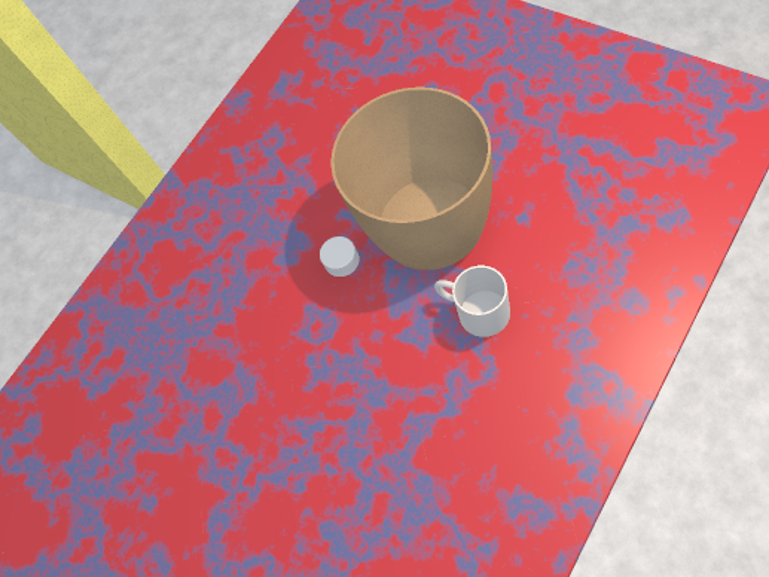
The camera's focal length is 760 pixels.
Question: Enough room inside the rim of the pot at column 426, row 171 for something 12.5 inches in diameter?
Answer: no

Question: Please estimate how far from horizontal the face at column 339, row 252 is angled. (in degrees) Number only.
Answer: 0

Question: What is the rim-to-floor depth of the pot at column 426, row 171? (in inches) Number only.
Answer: 7.5

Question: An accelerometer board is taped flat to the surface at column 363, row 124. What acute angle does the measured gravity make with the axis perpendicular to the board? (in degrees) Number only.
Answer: 88

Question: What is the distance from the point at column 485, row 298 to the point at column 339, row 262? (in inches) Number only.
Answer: 9.4

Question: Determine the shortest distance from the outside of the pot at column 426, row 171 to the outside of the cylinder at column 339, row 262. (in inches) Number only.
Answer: 1.3

